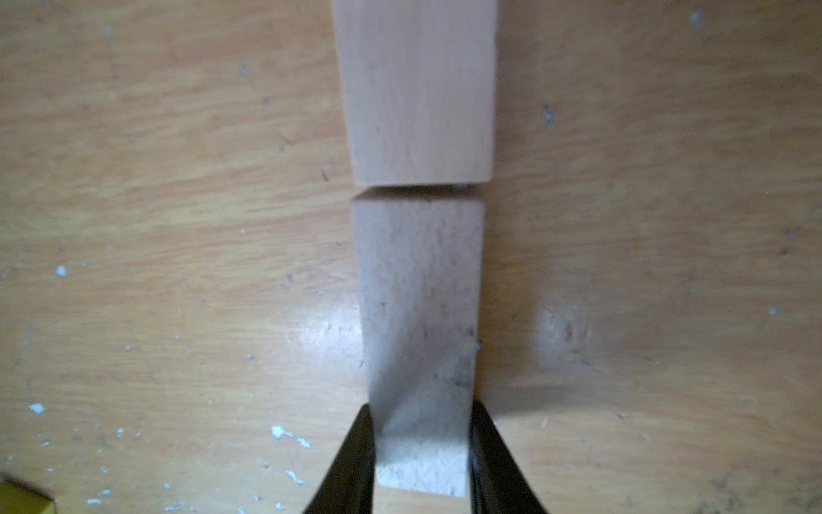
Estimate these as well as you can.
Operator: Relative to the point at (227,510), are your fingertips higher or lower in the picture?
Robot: higher
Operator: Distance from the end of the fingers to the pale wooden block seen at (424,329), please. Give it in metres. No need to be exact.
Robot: around 0.04m
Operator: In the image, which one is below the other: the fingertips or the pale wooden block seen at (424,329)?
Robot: the fingertips
